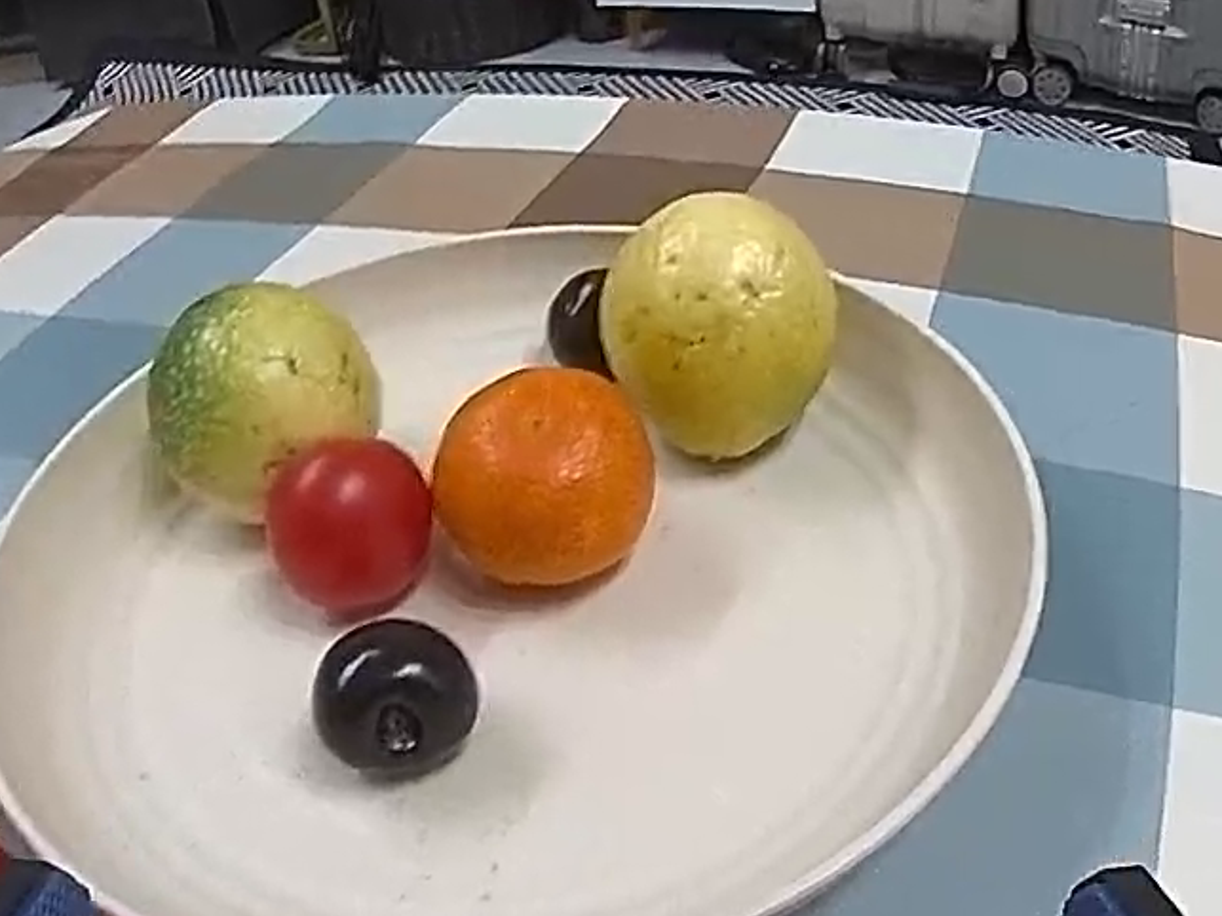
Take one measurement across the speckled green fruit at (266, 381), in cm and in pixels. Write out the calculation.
Physical span ≈ 4.8 cm
Edge pixels: (160, 461), (346, 322)
Span in the image = √((346 - 160)² + (461 - 322)²) = 232 px
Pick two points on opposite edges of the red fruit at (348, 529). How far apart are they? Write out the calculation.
Physical span ≈ 3.1 cm
Edge pixels: (267, 529), (432, 529)
Span in the image = 432 - 267 = 165 px
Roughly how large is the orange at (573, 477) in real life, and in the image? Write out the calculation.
Physical span ≈ 4.1 cm
Edge pixels: (430, 477), (654, 477)
Span in the image = 654 - 430 = 224 px
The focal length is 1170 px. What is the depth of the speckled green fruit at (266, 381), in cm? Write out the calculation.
Depth = focal length · physical span / span in the image = 1170 · 4.8 / 232 = 24.2 cm
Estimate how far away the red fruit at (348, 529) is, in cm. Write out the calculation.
Depth = focal length · physical span / span in the image = 1170 · 3.1 / 165 = 22.0 cm
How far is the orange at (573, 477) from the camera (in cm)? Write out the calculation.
Depth = focal length · physical span / span in the image = 1170 · 4.1 / 224 = 21.4 cm
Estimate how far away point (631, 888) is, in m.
0.177
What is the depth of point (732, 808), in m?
0.187
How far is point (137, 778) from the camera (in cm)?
20.0
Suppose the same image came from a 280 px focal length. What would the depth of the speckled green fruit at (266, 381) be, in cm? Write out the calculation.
Depth = focal length · physical span / span in the image = 280 · 4.8 / 232 = 5.8 cm
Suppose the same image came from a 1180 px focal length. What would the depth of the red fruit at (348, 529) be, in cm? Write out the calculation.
Depth = focal length · physical span / span in the image = 1180 · 3.1 / 165 = 22.2 cm
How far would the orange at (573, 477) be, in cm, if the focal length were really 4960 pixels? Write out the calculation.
Depth = focal length · physical span / span in the image = 4960 · 4.1 / 224 = 90.8 cm
